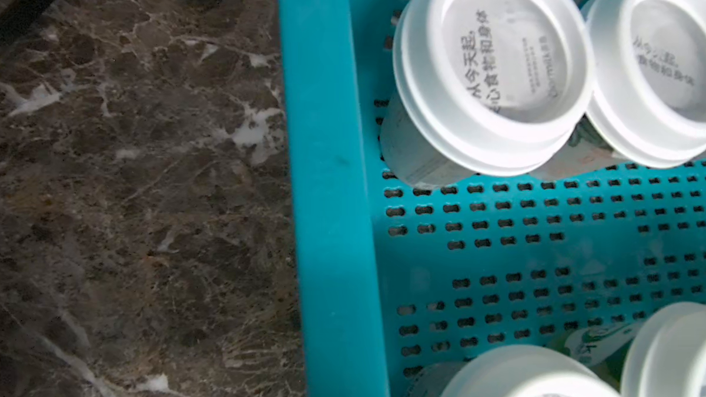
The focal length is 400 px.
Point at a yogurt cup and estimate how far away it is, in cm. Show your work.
Location: (492, 51)
Edge pixels: (393, 61), (592, 89)
Size in pixels = sqrt((592 - 393)^2 + (89 - 61)^2) = 201 px
Real size: about 6.7 cm
Depth = focal length * real size / size in pixels = 400 * 6.7 / 201 = 13.3 cm
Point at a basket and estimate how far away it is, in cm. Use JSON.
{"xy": [480, 264], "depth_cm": 19.2}
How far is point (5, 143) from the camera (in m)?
0.16
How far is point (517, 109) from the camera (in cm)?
13.1
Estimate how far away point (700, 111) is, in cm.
15.2
